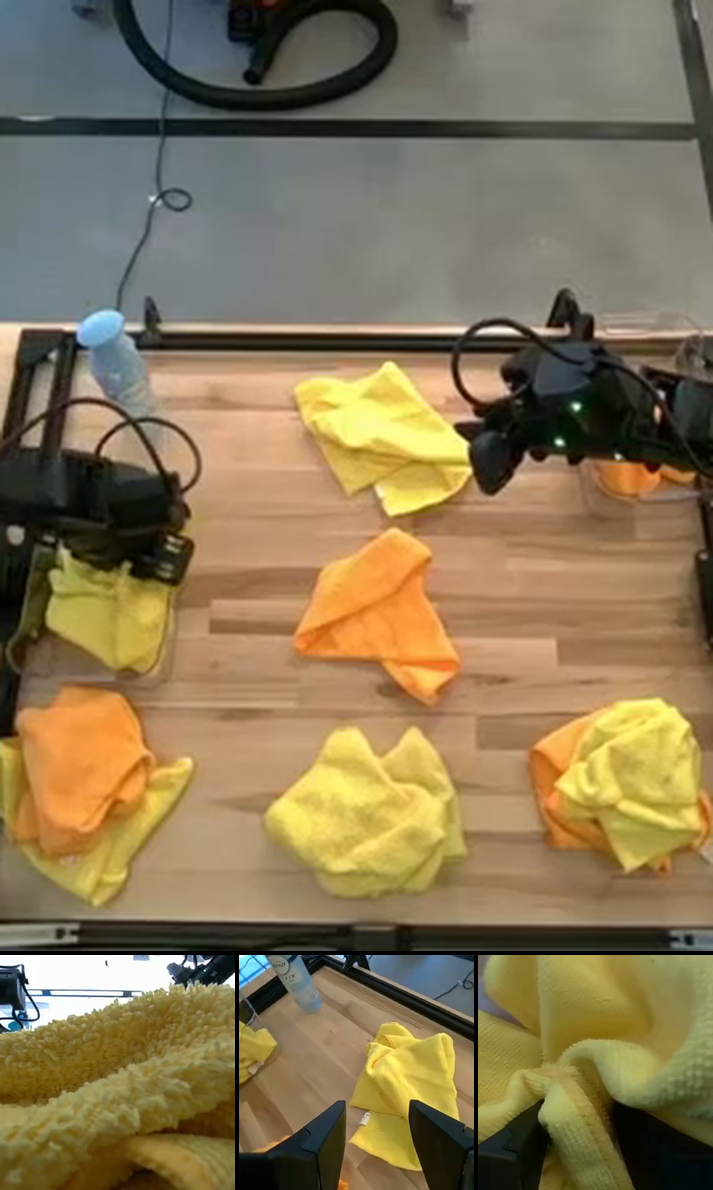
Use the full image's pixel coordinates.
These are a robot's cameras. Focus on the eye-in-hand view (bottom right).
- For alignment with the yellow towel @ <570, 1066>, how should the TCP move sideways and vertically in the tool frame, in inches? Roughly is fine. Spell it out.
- zero inches left / one inch up
